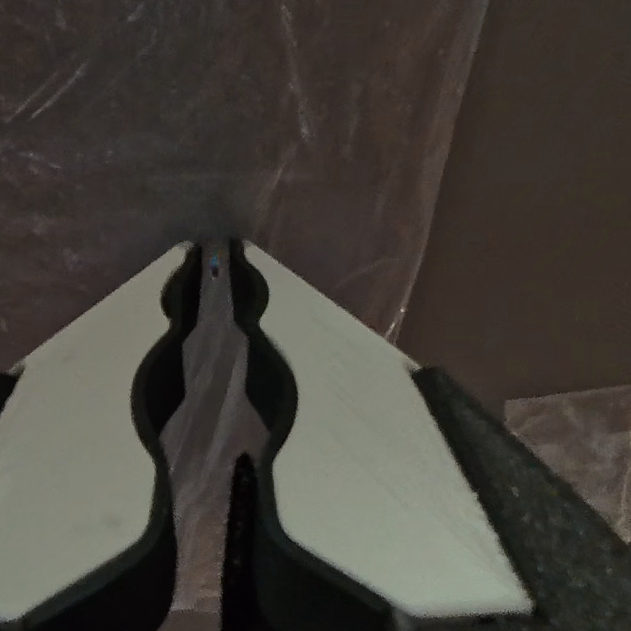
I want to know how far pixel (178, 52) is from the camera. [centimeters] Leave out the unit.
14.1
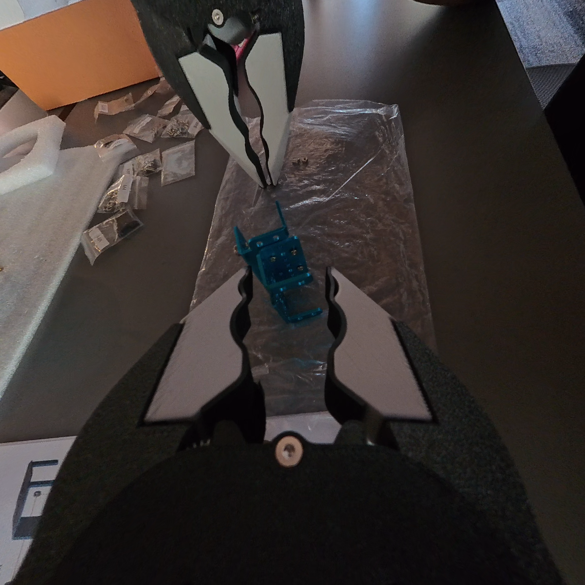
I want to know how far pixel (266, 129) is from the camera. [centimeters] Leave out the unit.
18.3
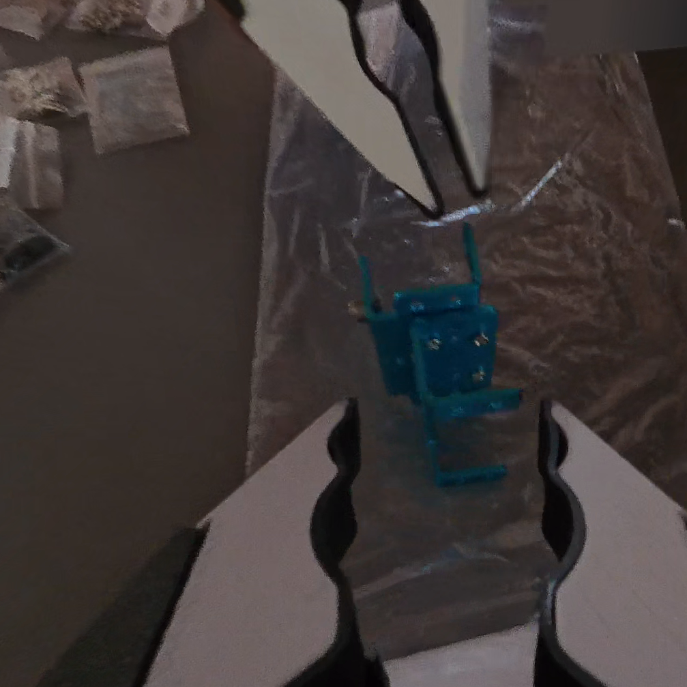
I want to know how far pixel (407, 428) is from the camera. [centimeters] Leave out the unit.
19.1
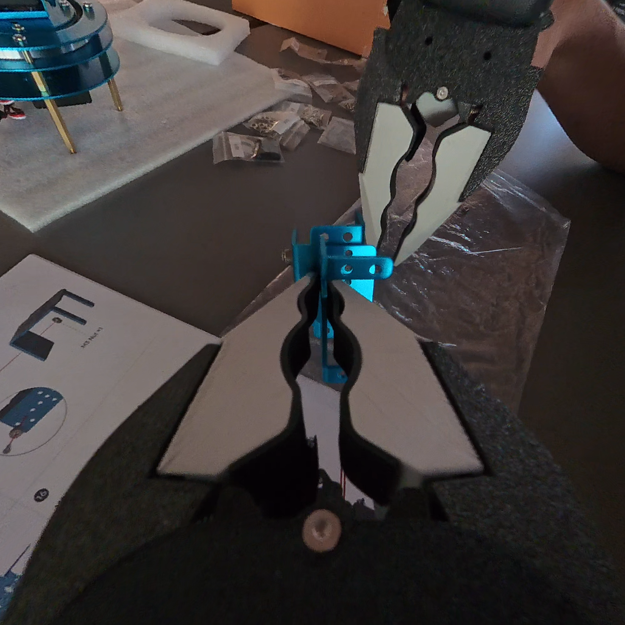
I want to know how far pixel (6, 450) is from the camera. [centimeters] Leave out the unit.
16.2
